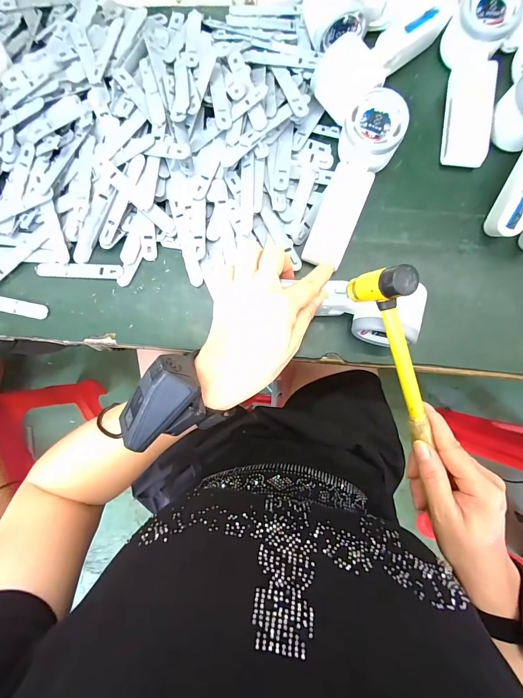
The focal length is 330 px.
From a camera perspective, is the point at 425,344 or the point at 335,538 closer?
the point at 335,538

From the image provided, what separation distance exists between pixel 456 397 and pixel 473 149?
91.4 centimetres

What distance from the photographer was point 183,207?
1.116 feet

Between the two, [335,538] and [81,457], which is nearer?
[335,538]

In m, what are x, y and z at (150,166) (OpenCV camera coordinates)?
(-0.113, -0.185, 0.333)

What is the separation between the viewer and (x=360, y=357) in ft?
1.087

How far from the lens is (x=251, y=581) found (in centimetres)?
18.7

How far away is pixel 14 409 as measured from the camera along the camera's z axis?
763 mm

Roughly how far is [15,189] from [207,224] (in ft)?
0.671

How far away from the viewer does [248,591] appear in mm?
183

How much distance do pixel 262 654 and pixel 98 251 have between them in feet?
1.185

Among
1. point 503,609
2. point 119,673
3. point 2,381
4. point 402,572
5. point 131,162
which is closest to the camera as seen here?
point 119,673

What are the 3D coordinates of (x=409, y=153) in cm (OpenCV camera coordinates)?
(16.4, -21.6, 36.4)

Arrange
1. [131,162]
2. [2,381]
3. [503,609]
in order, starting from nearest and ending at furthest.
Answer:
[503,609] < [131,162] < [2,381]

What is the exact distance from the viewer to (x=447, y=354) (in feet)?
1.139

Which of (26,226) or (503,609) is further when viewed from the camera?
(26,226)

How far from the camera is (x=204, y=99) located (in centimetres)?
33.7

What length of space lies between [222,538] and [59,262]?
0.319m

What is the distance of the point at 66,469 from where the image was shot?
0.938 feet

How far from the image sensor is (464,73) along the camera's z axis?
34.5 centimetres

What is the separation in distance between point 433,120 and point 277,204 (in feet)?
0.687

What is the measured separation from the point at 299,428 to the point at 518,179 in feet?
1.183

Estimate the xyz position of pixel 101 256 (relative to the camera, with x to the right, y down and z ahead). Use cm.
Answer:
(-17.1, -9.9, 35.1)
